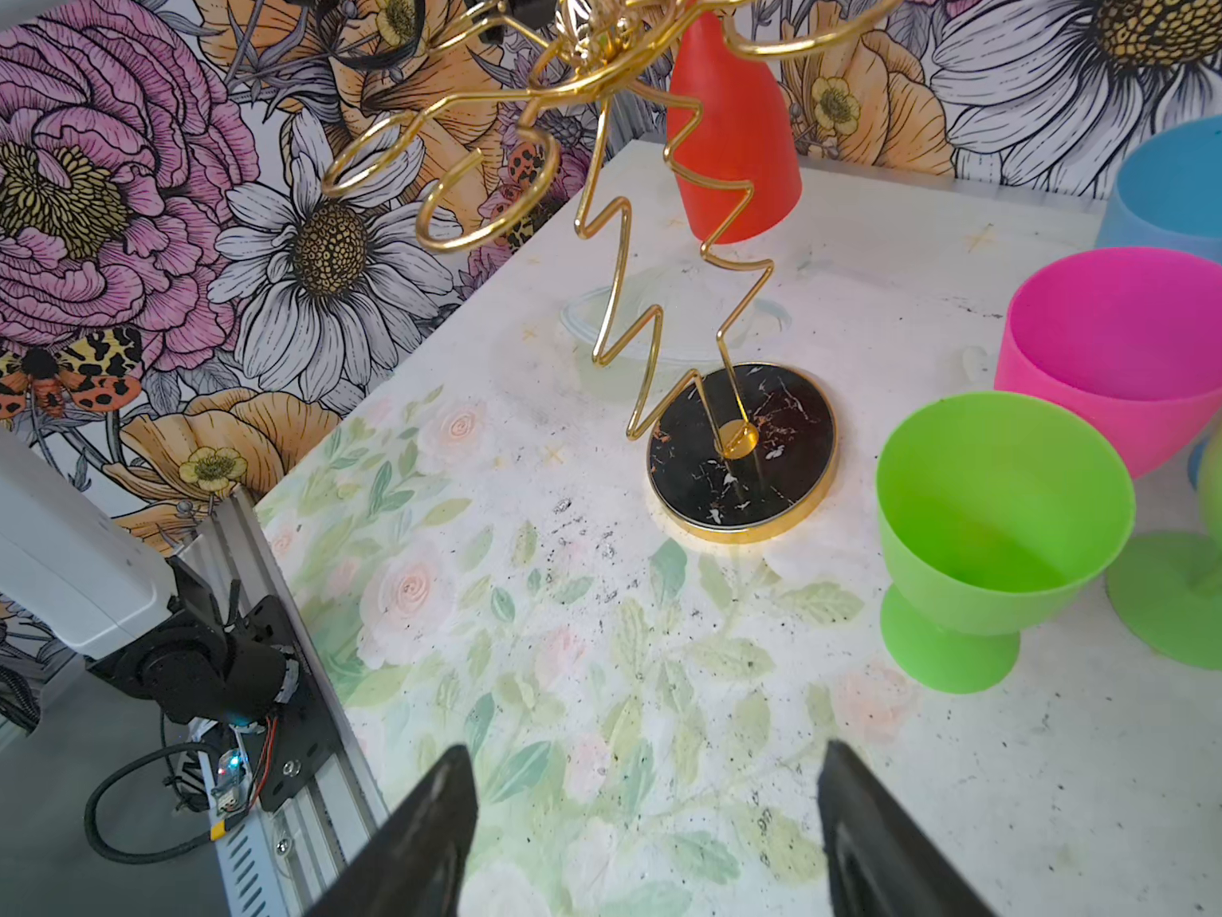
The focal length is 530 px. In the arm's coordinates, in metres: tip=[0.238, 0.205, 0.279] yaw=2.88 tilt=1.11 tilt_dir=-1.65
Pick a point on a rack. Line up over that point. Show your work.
Rack: at (772, 457)
Where the gripper would land: (802, 839)
Error right in the image ~ 0.019 m, after correcting for the viewing angle (in raw pixels, the point is left of the landing spot)
Error up in the image ~ 0.230 m
Image right, in the arm's axes = (cos(yaw), sin(yaw)) = (cos(2.88), sin(2.88)) = (-0.966, 0.259)
Image up, in the arm's axes = (-sin(yaw), cos(yaw)) = (-0.259, -0.966)
Move = error right * image right + error up * image up = 0.019 * (-0.966, 0.259) + 0.230 * (-0.259, -0.966) = (-0.078, -0.217) m
Target = tip + move = (0.238, 0.205) + (-0.078, -0.217) = (0.160, -0.012) m
Length of the move = sqrt((-0.078)**2 + (-0.217)**2) = 0.231 m
Lined up to begin with (within 0.02 m)? 0.231 >= 0.02, so no
